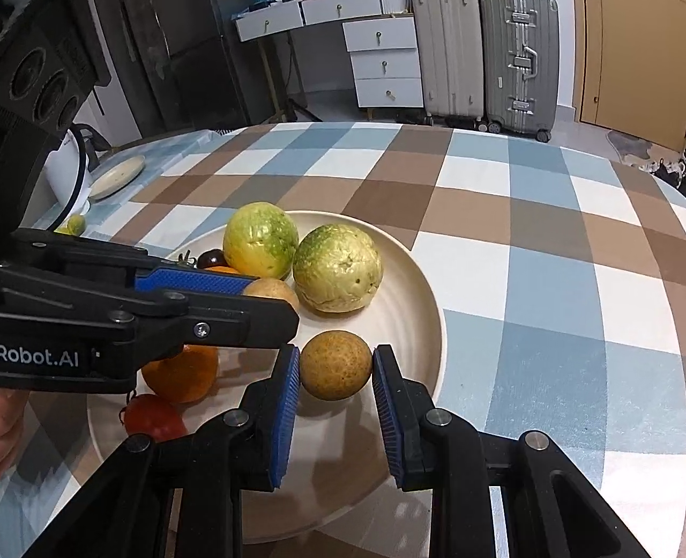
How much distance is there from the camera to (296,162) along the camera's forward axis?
347 millimetres

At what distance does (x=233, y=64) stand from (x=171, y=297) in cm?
202.5

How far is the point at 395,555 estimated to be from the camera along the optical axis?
96mm

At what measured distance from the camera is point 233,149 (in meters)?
0.42

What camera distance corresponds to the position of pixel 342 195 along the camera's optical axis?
281 millimetres

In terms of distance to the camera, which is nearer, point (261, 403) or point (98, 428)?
point (261, 403)

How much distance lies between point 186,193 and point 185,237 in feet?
0.33

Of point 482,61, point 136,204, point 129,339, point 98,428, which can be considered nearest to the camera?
point 129,339

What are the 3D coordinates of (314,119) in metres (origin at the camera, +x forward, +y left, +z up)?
(1.792, 0.163, 0.948)

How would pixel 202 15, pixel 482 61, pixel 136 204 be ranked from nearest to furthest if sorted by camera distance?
pixel 136 204 → pixel 482 61 → pixel 202 15

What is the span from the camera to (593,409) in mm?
118

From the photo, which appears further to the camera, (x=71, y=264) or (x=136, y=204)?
(x=136, y=204)

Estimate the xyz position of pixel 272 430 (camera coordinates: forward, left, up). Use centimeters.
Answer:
(7.6, 1.8, -3.8)

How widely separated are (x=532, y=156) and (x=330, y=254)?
27.3 centimetres

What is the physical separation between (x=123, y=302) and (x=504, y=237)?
224mm

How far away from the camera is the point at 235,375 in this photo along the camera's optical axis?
0.17 meters

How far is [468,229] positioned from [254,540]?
224 millimetres

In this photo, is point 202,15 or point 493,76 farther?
point 202,15

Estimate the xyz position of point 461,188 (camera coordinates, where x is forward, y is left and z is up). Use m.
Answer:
(0.264, -0.103, 0.078)

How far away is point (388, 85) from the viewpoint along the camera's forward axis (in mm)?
1426

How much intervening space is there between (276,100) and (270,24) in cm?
61.3

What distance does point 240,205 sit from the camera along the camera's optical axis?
0.30 meters

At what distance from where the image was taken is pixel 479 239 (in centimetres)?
21.5
